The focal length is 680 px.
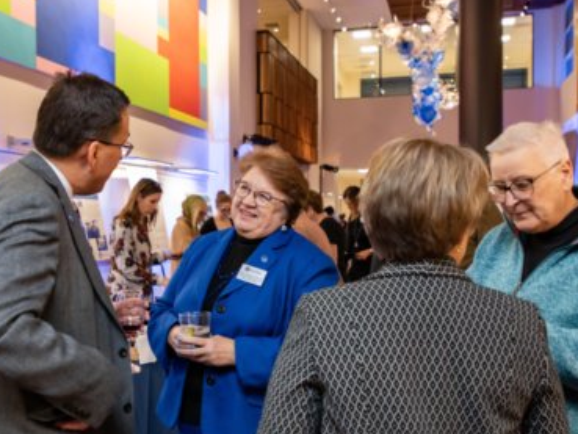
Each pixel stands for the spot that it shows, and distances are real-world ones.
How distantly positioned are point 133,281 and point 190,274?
116 inches

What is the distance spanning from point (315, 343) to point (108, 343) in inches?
24.4

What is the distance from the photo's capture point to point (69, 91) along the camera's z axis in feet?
4.91

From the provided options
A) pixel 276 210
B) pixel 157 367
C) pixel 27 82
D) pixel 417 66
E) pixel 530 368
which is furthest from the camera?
pixel 417 66

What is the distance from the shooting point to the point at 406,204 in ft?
3.68

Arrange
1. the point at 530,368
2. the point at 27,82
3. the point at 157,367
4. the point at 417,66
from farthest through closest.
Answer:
1. the point at 417,66
2. the point at 27,82
3. the point at 157,367
4. the point at 530,368

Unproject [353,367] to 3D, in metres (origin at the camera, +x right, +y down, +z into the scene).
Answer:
(0.10, 0.24, 1.06)

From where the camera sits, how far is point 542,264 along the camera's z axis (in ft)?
4.88

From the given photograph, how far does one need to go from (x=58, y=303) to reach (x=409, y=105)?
17.3m

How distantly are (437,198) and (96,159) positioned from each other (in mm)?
810

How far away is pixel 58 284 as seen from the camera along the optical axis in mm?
1384

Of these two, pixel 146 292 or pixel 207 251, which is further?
pixel 146 292

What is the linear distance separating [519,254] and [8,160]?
5816mm

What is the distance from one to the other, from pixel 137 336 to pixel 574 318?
59.1 inches

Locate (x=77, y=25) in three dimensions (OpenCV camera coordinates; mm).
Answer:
(-2299, -2076, 7285)

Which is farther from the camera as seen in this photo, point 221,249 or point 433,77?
point 433,77

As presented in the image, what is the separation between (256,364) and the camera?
175 cm

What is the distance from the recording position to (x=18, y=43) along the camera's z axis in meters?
6.28

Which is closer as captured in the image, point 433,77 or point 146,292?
point 146,292

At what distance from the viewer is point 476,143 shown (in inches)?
233

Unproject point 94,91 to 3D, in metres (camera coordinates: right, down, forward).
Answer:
(-0.44, -0.28, 1.51)

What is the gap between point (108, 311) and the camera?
1507 mm

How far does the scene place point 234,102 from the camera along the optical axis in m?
11.8
